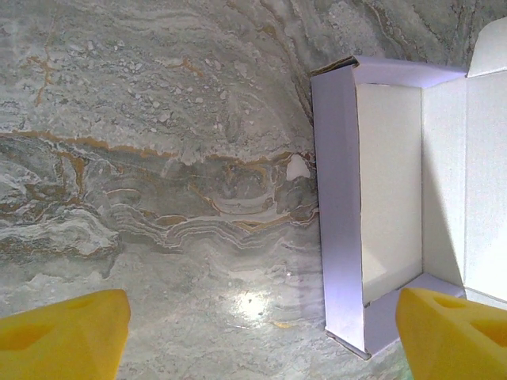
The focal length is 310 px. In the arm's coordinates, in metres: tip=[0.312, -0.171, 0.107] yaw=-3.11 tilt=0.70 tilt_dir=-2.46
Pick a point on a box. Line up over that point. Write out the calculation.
Box: pixel (388, 198)
Spot straight below the gripper: (167, 247)
Offset right in the picture ≈ 0.199 m
Offset up in the picture ≈ 0.019 m
Picture right, in the arm's axes = (cos(yaw), sin(yaw)) = (cos(-3.11), sin(-3.11)) = (-1.000, -0.032)
Picture up, in the arm's axes = (-sin(yaw), cos(yaw)) = (0.032, -1.000)
Move = offset right × picture right + offset up × picture up = 0.199 × (-1.000, -0.032) + 0.019 × (0.032, -1.000) = (-0.198, -0.025) m
New position = tip + move = (0.312, -0.171) + (-0.198, -0.025) = (0.114, -0.196) m
Length of the move = √((-0.198)² + (-0.025)²) = 0.200 m
Lined up before the move (within 0.02 m)? 0.200 ≥ 0.02, so no
